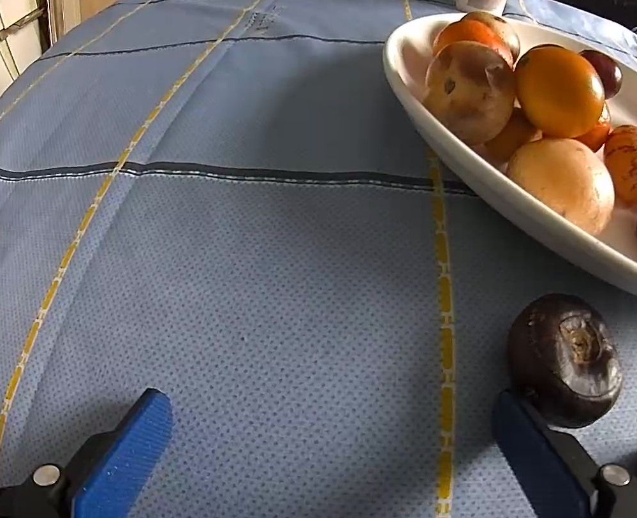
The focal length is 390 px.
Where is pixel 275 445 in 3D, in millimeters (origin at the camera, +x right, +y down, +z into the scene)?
(-13, 54, 105)

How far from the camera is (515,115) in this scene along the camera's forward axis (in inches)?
5.62

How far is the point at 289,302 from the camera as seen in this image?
0.442 ft

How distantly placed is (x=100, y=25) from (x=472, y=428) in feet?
1.658

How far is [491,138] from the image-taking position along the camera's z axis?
14.2cm

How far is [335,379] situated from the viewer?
0.384ft

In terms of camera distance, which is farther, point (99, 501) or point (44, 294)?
point (44, 294)

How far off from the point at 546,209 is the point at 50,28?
154.0 centimetres

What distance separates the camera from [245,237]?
15.3 centimetres

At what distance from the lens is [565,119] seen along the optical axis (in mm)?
122

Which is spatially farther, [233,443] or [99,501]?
[233,443]

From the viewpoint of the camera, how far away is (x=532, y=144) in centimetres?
13.0

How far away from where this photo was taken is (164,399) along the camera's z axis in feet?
0.347

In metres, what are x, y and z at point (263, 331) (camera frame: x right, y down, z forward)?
(-0.018, 0.024, 0.128)

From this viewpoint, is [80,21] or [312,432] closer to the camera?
[312,432]

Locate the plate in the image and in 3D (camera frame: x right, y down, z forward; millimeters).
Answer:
[593, 253], at (87, -3, 102)

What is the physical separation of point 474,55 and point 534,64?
24 mm

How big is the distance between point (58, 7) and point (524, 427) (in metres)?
1.550
